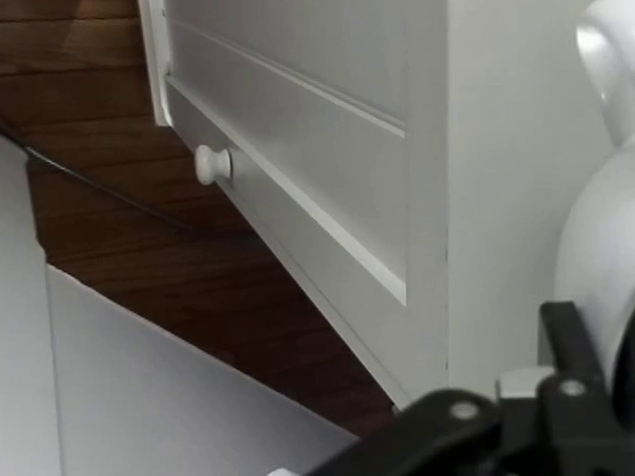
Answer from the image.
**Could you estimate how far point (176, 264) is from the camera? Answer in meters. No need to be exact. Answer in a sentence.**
Looking through the camera, point (176, 264) is about 1.12 m away.

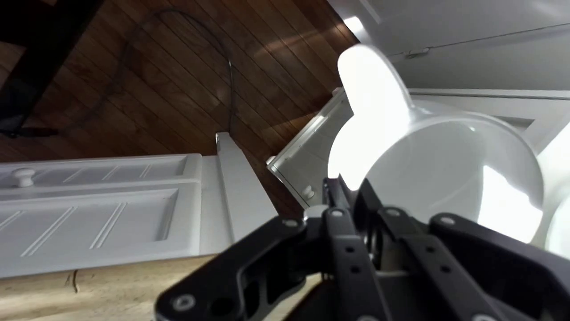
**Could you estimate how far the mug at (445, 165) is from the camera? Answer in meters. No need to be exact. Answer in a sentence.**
Looking through the camera, the mug at (445, 165) is about 0.21 m away.

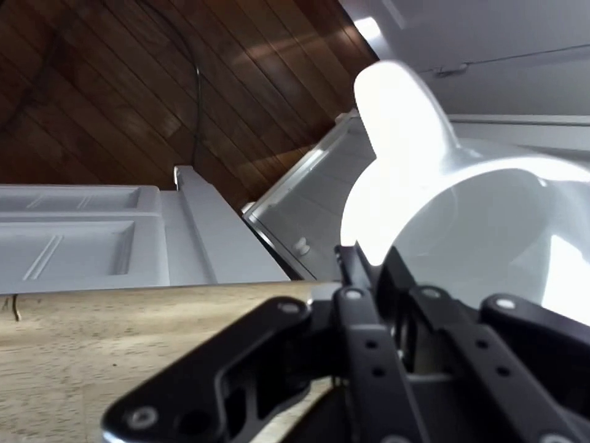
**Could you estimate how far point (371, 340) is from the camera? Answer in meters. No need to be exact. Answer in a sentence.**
Looking through the camera, point (371, 340) is about 0.10 m away.

